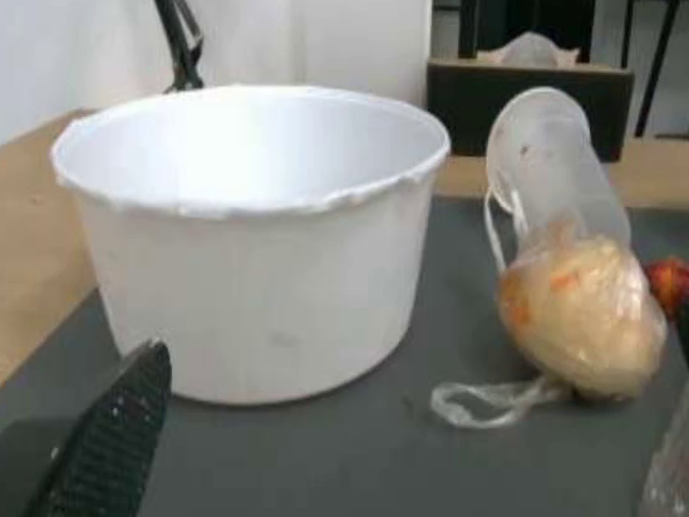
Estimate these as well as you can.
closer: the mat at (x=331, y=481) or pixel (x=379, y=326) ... mat at (x=331, y=481)
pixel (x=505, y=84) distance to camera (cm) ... 66
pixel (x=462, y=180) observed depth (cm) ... 62
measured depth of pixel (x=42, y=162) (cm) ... 66
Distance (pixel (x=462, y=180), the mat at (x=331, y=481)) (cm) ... 40
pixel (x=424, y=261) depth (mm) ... 454
